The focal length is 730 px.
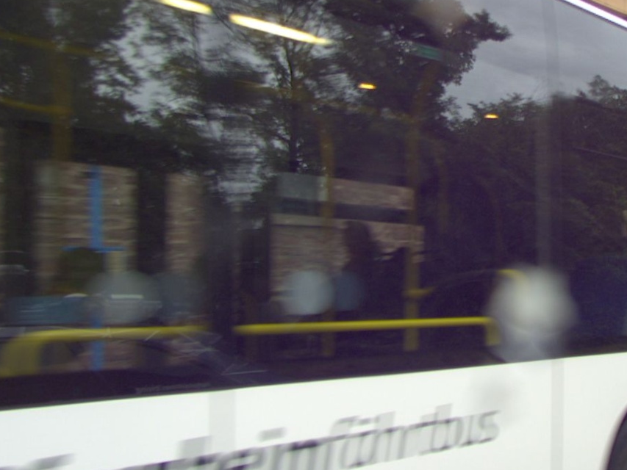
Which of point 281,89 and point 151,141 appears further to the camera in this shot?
point 151,141

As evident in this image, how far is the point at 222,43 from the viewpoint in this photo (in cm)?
212

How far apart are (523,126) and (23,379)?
398cm

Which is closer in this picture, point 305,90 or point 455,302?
point 305,90

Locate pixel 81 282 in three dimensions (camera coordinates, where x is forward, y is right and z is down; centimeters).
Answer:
(436, -128, 27)

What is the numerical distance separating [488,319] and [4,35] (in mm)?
1949

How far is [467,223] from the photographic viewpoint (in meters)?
5.98

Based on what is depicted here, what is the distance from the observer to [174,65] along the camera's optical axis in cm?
294

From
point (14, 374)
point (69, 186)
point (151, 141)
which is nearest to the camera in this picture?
point (14, 374)

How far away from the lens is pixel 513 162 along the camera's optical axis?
5.89 metres

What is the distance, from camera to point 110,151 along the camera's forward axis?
174 inches

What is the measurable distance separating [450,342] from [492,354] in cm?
147

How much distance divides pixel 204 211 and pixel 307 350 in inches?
108

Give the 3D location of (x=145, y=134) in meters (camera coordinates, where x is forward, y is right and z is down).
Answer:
(4.40, -0.93, -0.54)

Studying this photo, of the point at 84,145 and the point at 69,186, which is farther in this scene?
the point at 84,145

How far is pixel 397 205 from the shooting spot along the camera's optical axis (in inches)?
217

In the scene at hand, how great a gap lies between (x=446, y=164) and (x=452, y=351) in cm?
120

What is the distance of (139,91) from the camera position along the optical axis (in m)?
4.14

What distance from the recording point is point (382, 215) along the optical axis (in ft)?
17.8

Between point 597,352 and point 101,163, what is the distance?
9.48 ft

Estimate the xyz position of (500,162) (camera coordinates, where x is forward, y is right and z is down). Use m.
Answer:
(5.99, 1.56, -0.59)

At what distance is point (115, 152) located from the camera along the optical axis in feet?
14.6

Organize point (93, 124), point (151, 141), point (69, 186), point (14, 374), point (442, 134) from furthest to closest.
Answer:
1. point (442, 134)
2. point (151, 141)
3. point (93, 124)
4. point (69, 186)
5. point (14, 374)
